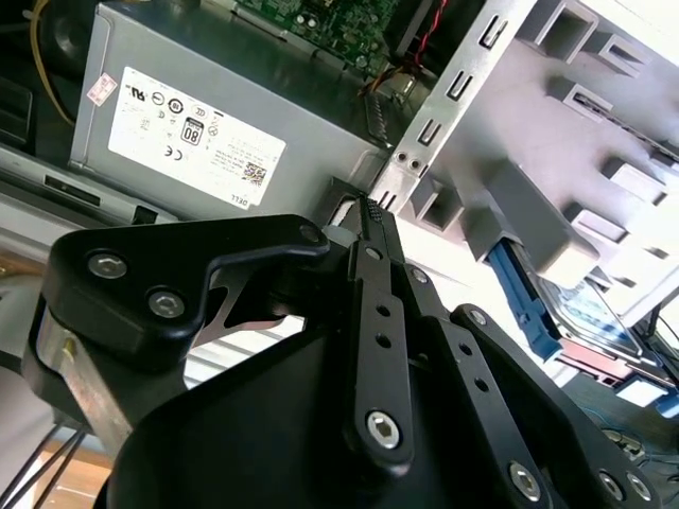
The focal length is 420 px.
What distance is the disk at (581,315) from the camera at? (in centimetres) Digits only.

29.7

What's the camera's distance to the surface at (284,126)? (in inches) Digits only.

7.7

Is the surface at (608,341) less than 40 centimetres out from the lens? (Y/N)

Y

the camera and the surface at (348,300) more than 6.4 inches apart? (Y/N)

N

